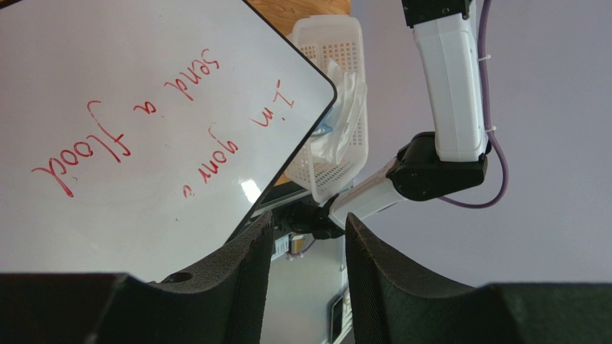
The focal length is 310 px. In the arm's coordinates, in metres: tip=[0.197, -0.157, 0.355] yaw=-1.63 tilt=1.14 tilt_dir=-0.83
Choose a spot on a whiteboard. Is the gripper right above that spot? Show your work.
Whiteboard: pixel (166, 102)
Spot straight below the gripper: (97, 170)
Error right in the image ≈ 0.072 m
Error up in the image ≈ 0.064 m
Image right, in the arm's axes = (cos(yaw), sin(yaw)) = (cos(-1.63), sin(-1.63)) = (-0.059, -0.998)
Image up, in the arm's axes = (-sin(yaw), cos(yaw)) = (0.998, -0.059)
Move = error right × image right + error up × image up = 0.072 × (-0.059, -0.998) + 0.064 × (0.998, -0.059) = (0.060, -0.076) m
New position = tip + move = (0.197, -0.157) + (0.060, -0.076) = (0.257, -0.233) m
Distance to move = √(0.060² + (-0.076)²) = 0.097 m
Lined up (within 0.02 m)? 0.097 ≥ 0.02, so no
